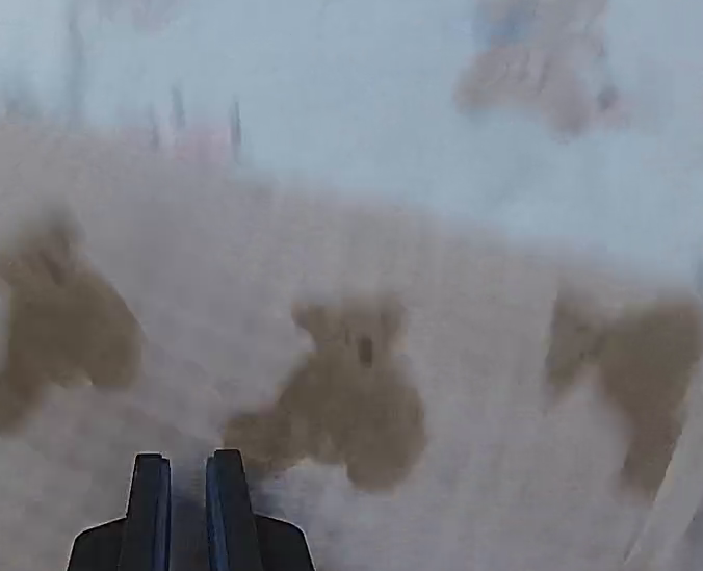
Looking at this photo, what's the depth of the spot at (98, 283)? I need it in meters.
0.161

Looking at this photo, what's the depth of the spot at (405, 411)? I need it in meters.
0.149

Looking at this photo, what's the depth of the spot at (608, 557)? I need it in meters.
0.135

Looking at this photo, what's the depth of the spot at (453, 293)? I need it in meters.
0.160

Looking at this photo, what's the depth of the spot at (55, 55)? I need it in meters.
0.191

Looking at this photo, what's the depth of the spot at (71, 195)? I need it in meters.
0.171

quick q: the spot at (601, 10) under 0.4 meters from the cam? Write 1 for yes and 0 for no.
1

